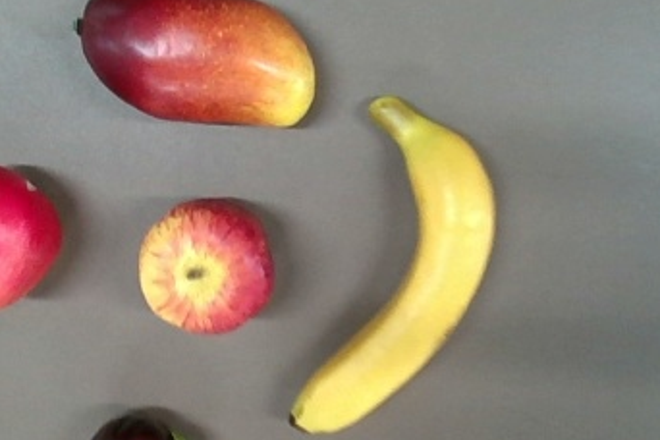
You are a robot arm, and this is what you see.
Sweeping a vertical line from the image's left edge toward its right, would it reach the apple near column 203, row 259 before the banana? Yes
From the camera's view, is the claim 'the apple is not right of the banana' mistaken? No
